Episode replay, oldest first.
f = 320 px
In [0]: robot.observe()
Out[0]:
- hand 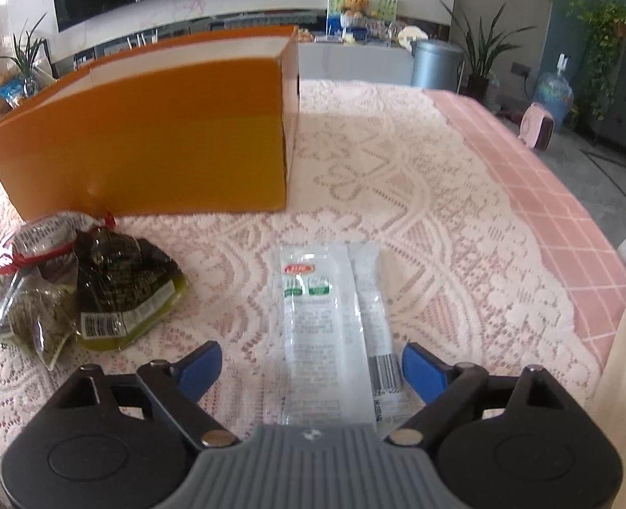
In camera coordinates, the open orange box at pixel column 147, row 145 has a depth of nineteen centimetres.
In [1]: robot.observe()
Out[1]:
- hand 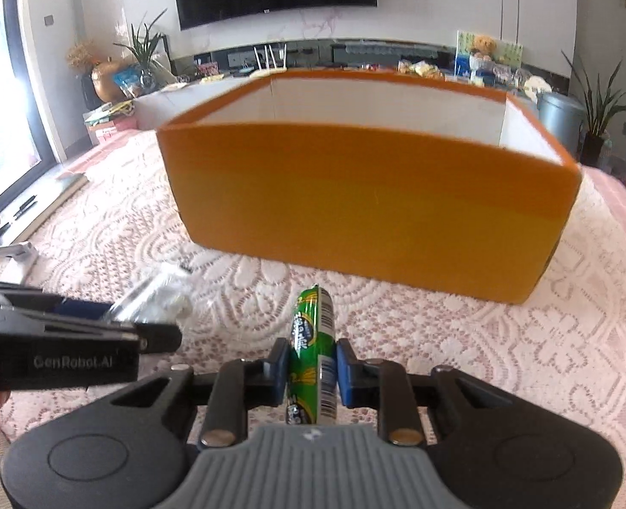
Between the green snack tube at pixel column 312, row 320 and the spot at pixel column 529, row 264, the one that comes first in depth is the green snack tube at pixel column 312, row 320.
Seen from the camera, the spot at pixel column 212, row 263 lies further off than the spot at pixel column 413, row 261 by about five centimetres.
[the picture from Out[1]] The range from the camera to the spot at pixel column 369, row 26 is one hundred forty-one centimetres.
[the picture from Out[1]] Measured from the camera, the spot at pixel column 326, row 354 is twelve centimetres away.
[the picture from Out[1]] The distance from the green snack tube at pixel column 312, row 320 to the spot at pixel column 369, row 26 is one hundred eighty-three centimetres.
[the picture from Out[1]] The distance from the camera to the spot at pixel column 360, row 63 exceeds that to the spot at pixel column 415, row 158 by one hundred forty-six centimetres.
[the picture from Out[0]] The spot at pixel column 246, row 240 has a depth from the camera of twenty-two centimetres.
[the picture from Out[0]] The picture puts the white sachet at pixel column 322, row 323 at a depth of sixteen centimetres.
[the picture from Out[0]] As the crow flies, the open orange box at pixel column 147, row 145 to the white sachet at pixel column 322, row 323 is sixteen centimetres.
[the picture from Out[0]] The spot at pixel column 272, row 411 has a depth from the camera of fourteen centimetres.
